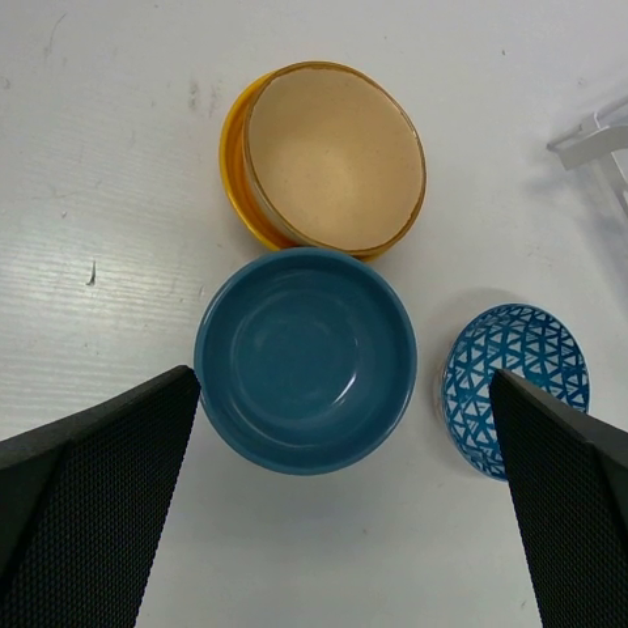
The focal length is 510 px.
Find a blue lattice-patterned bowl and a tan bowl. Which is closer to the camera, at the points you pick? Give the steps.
Blue lattice-patterned bowl: pixel (516, 336), depth ≈ 37.5 cm
Tan bowl: pixel (332, 147), depth ≈ 33.7 cm
Comparison: 33.7 < 37.5
Closer: tan bowl
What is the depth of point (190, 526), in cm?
31.4
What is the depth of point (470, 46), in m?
0.412
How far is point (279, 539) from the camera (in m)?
0.332
